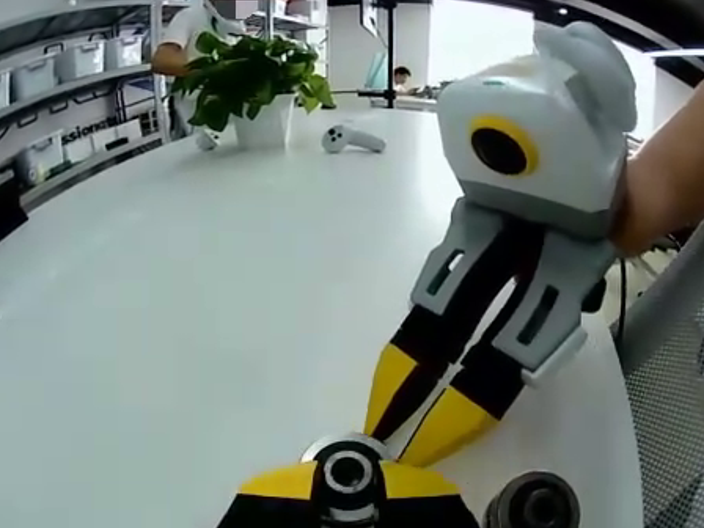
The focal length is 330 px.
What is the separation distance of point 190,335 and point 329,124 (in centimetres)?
96.2

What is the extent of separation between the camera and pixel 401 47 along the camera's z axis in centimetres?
430.4

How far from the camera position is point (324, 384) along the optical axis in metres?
0.173

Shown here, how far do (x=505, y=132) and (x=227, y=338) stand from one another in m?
0.193

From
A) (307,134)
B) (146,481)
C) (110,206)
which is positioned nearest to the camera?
(146,481)

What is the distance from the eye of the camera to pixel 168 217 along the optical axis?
1.287 ft

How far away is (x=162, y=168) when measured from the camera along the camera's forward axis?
2.188 feet

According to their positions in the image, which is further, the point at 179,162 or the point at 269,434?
the point at 179,162

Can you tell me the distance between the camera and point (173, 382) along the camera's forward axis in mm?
170

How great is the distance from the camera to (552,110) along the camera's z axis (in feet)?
0.288

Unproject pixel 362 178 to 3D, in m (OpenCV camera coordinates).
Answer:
(0.015, -0.131, 0.496)

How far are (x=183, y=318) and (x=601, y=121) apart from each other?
0.878 feet

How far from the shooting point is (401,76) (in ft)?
13.246

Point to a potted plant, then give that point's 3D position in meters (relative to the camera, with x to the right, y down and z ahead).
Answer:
[252,80], at (-0.205, -0.387, 0.597)

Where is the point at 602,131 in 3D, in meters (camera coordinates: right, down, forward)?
(0.090, -0.054, 0.090)

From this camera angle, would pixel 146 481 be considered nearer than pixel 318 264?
Yes

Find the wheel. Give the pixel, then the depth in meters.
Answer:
(344,473), 0.117 meters

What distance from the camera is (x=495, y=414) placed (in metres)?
0.109

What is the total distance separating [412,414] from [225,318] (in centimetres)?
14.3
